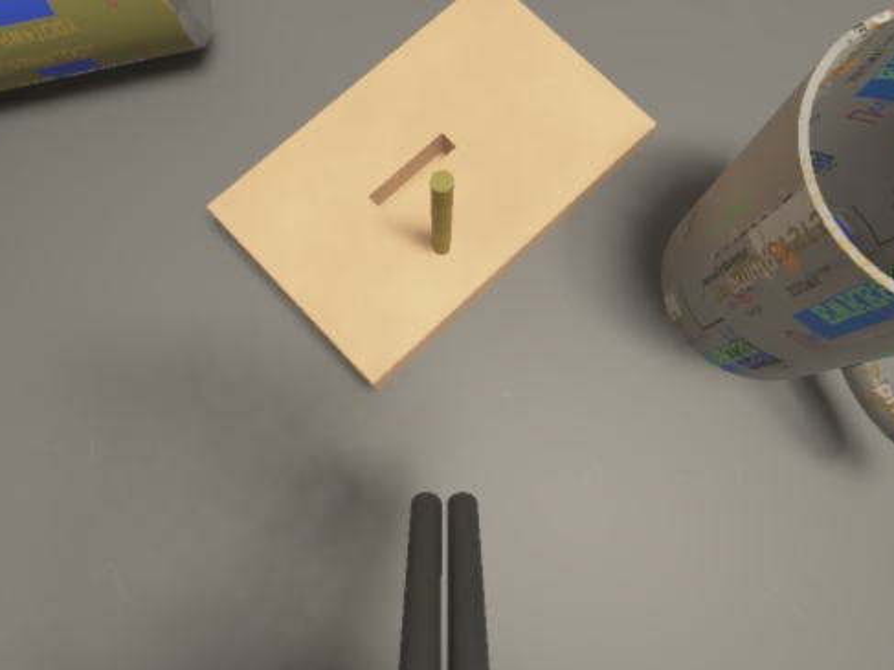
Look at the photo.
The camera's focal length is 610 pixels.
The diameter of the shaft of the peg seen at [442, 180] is 0.6 centimeters.
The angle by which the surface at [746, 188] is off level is 88 deg.
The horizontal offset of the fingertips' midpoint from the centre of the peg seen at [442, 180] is 8.6 centimeters.
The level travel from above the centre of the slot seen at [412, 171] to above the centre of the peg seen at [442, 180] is 2.9 centimeters.
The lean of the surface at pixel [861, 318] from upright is 2 deg.
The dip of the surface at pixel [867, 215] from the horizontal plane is 88 deg.
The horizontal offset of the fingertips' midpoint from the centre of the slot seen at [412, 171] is 11.3 centimeters.
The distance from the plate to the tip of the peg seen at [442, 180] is 4.6 centimeters.
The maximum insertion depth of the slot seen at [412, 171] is 1.3 centimeters.
